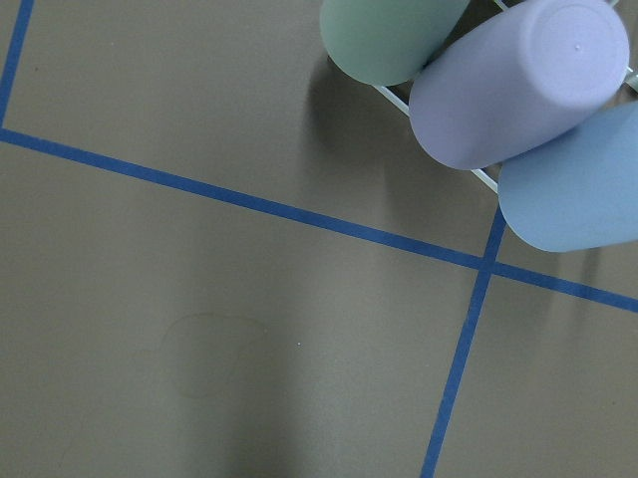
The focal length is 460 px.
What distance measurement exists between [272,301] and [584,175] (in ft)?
0.750

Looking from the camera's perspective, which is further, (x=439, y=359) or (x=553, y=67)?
(x=439, y=359)

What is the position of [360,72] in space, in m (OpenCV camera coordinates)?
(0.026, -0.103, 0.286)

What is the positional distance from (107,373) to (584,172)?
0.356m

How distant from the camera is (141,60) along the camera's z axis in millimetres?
353

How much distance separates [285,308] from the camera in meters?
0.359

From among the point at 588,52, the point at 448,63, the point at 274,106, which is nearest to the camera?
the point at 588,52

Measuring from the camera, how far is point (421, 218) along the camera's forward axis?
35.5 cm

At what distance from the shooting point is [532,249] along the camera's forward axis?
355 millimetres

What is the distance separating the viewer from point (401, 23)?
0.238 m

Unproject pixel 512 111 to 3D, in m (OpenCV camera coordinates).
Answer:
(0.091, -0.059, 0.216)

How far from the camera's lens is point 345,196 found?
13.99 inches

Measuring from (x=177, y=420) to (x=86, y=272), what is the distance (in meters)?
0.138

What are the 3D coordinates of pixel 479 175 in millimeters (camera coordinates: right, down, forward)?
(122, -47, 348)

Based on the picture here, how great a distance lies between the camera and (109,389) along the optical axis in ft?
1.192

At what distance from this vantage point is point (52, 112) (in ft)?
1.166

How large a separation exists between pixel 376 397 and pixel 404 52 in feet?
0.828

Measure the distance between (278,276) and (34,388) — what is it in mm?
215

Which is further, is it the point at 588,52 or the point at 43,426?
the point at 43,426

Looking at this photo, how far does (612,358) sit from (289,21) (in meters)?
0.362

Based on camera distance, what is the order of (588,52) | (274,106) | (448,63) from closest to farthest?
(588,52)
(448,63)
(274,106)

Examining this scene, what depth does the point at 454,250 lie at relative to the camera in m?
0.356

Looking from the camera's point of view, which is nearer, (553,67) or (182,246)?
(553,67)
